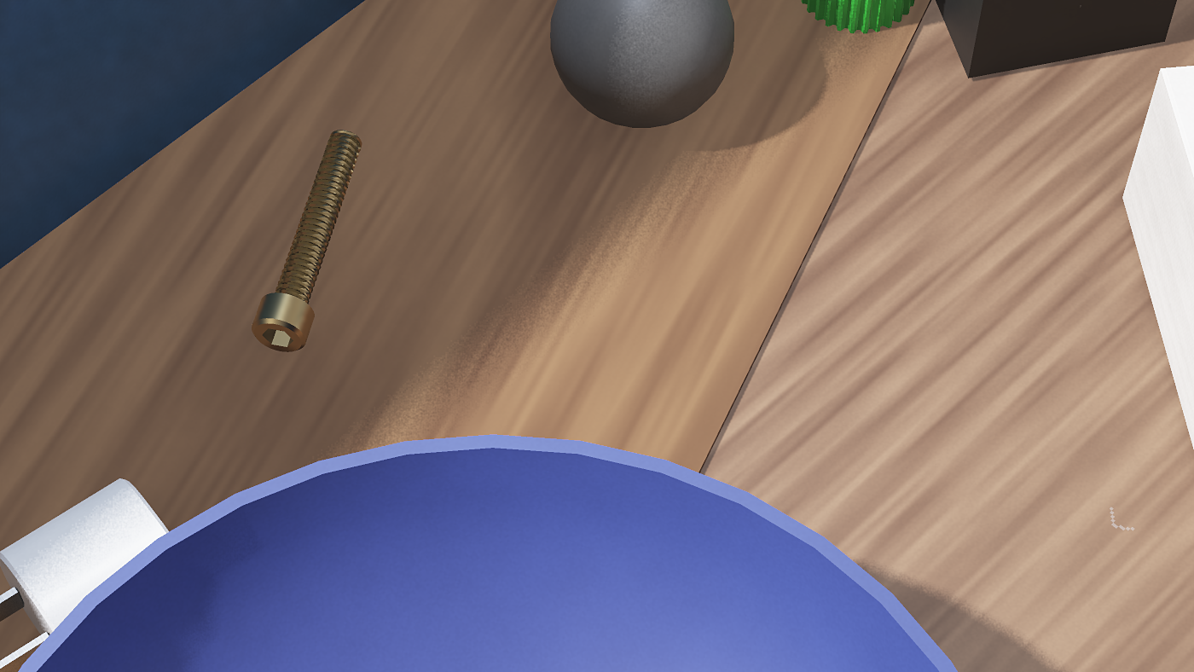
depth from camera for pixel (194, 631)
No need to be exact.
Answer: ~46 cm.
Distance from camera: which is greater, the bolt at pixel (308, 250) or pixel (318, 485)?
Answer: The bolt at pixel (308, 250).
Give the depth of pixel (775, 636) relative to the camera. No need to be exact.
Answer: ~46 cm.
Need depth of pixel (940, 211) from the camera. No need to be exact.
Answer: ~56 cm.
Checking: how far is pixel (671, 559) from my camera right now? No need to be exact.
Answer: ~46 cm.
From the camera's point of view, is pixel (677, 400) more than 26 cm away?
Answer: Yes.
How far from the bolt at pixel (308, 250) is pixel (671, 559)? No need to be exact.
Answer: ~12 cm.
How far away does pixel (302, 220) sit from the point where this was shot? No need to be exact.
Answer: ~54 cm.
